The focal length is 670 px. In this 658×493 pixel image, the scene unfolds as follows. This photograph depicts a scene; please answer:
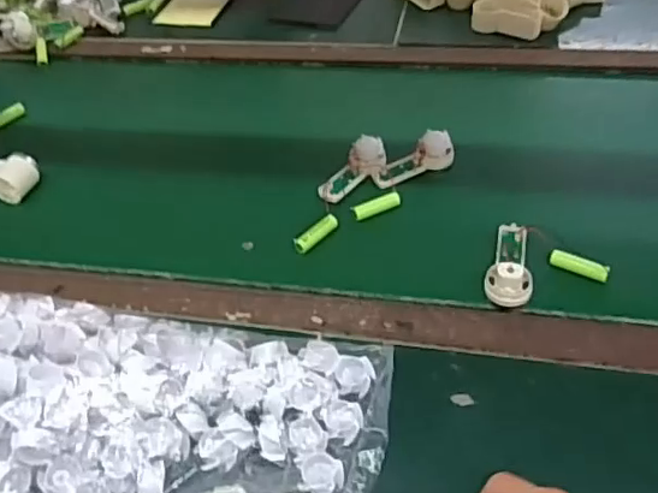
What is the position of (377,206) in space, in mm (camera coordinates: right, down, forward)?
(49, -41, 683)

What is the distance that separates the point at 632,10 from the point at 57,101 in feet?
2.616

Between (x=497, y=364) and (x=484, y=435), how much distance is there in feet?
0.183

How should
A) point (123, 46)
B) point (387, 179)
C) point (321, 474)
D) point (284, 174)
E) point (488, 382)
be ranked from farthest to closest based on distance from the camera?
point (123, 46) > point (284, 174) > point (387, 179) > point (488, 382) > point (321, 474)

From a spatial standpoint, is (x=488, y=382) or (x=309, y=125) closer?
(x=488, y=382)

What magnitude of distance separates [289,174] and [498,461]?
17.41 inches

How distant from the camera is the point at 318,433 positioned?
498 mm

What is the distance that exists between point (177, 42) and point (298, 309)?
1.819 ft

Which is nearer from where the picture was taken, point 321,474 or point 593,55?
point 321,474

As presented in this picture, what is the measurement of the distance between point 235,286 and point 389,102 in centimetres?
35.6

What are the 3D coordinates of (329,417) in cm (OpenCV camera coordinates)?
(0.0, 12.8, 50.4)

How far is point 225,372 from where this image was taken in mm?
515

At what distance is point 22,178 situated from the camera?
0.745m

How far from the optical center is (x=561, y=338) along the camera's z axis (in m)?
0.561

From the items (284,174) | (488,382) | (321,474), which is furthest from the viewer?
(284,174)

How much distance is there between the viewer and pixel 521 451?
51.5cm

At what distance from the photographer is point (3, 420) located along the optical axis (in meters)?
0.461

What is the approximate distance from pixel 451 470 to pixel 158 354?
24.1 centimetres

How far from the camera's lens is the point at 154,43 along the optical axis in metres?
0.978

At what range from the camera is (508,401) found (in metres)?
0.526

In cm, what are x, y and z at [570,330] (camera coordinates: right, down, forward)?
(20.4, 7.0, 57.1)

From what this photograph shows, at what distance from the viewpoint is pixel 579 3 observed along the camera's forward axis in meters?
0.898
